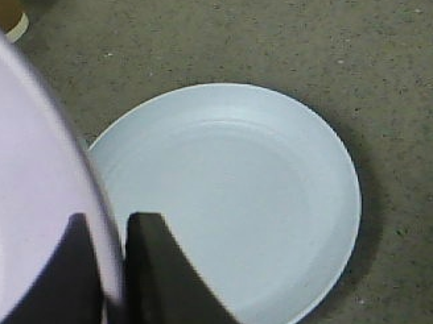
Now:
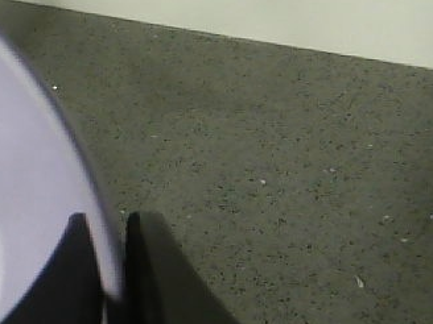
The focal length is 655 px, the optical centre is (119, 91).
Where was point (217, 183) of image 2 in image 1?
[371, 16]
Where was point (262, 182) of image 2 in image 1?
[416, 13]
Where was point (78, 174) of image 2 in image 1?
moved
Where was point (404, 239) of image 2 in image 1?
out of view
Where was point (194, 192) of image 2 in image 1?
[350, 24]
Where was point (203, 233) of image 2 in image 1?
[362, 53]
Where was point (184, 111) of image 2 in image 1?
out of view
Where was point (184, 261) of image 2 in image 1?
on the gripper
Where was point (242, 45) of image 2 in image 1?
out of view
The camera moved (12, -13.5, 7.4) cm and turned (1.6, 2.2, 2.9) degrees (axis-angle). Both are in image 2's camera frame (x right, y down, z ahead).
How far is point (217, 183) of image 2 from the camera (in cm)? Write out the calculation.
Match in image 1: (371, 16)
Lens distortion: small
Without the rotation = (371, 16) rotated by (-1.6, -2.2, -2.9) degrees = (338, 24)
Shift in y = 24 - 183 = -159 px
Pixels from centre = 24 - 91 = -67 px
Depth = (focal length * move down - pixels from centre * move ahead) / shift = (655 * (-13.5) - (-67) * 7.4) / (-159) = (-8842.5 - (-495.8)) / (-159) = -8346.7 / (-159) = 52.5 cm
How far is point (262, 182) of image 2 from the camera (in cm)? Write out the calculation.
Match in image 1: (416, 13)
Lens distortion: small
Without the rotation = (416, 13) rotated by (-1.6, -2.2, -2.9) degrees = (382, 19)
Shift in y = 19 - 182 = -163 px
Pixels from centre = 19 - 91 = -72 px
Depth = (focal length * move down - pixels from centre * move ahead) / shift = (655 * (-13.5) - (-72) * 7.4) / (-163) = (-8842.5 - (-532.8)) / (-163) = -8309.7 / (-163) = 51.0 cm
